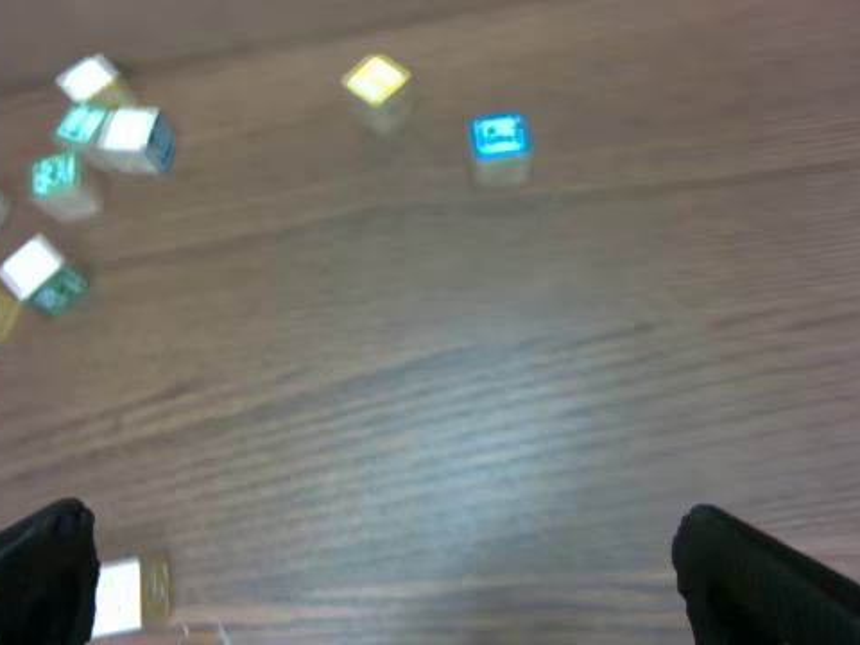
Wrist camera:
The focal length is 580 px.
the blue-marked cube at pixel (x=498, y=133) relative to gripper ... 6 cm to the right / 3 cm up / 28 cm forward.
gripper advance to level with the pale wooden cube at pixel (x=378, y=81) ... 32 cm.
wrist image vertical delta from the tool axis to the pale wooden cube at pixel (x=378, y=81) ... 6 cm up.
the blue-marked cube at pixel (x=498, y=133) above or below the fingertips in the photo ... Above.
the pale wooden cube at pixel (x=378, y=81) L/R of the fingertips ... Left.
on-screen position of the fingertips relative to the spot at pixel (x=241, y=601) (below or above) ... Above.
